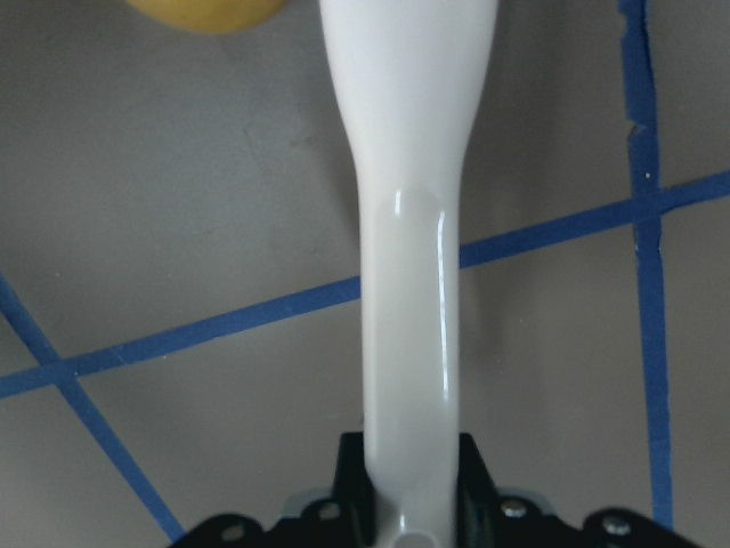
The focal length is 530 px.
(1) Give me the depth of the white brush handle @ x=410, y=285.
Solution: 4.9 inches.
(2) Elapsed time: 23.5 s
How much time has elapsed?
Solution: 23.5 s
(3) Give an estimate of the distance between the spot at x=175, y=486 and the spot at x=16, y=251.
Solution: 5.1 inches.
(4) Could you estimate how far the spot at x=243, y=379 is from the camera?
Solution: 8.7 inches.
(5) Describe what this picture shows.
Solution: A black gripper holds a smooth, glossy white handle-like object above a grey surface marked with crossing strips of blue tape, with part of a yellow object at the top edge.
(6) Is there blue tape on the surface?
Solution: Yes, strips of blue tape cross the surface.
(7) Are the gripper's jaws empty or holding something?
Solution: Holding something
(8) Could you work out the distance between the spot at x=540, y=388 and the white brush handle @ x=410, y=285?
Solution: 5.1 inches.
